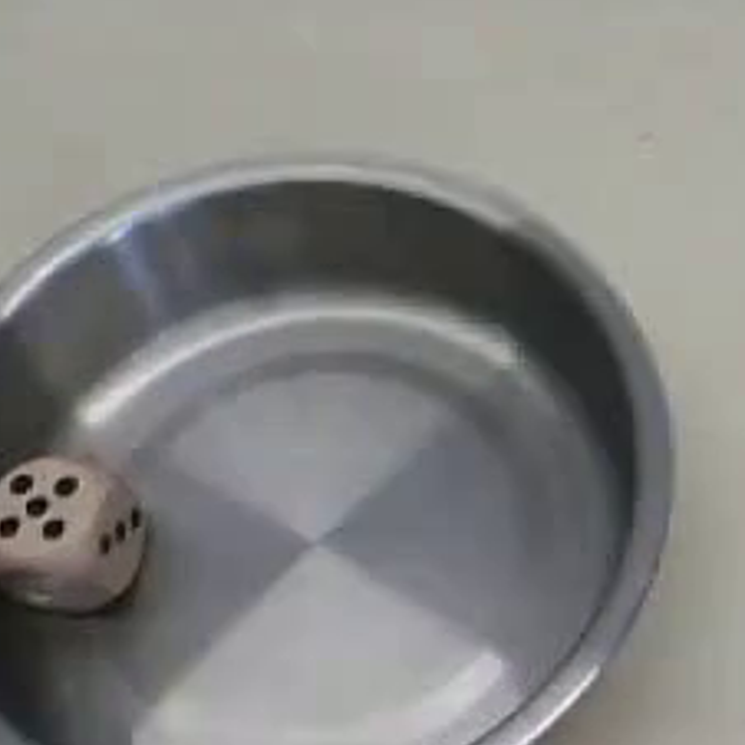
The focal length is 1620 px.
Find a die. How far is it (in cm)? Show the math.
Position in the image: (60, 525)
Edge pixels: (62, 459), (62, 611)
Size in the image = 611 - 459 = 152 px
True size: about 3.6 cm
Depth = focal length * true size / size in the image = 1620 * 3.6 / 152 = 38.4 cm
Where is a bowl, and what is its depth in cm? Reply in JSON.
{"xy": [377, 407], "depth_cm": 42.4}
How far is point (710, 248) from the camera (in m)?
0.441
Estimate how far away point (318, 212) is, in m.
0.417
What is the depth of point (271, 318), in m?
0.436
